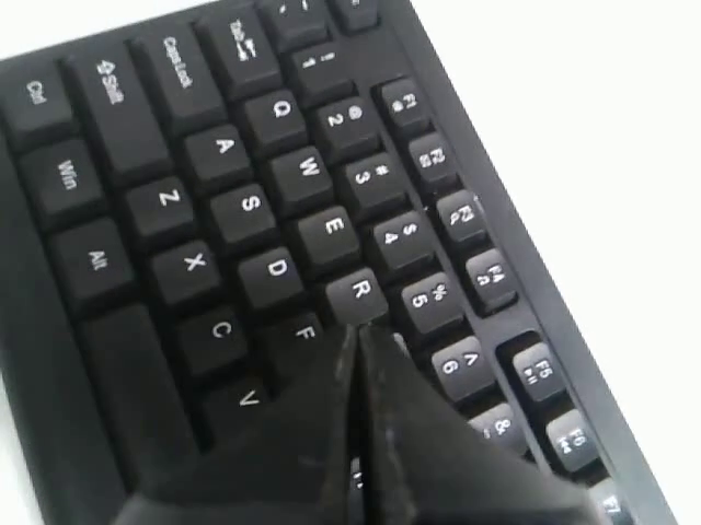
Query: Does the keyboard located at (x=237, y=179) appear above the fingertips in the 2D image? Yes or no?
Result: yes
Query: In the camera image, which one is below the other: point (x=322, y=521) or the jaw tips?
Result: point (x=322, y=521)
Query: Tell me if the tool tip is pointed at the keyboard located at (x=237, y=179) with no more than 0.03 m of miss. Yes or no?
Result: no
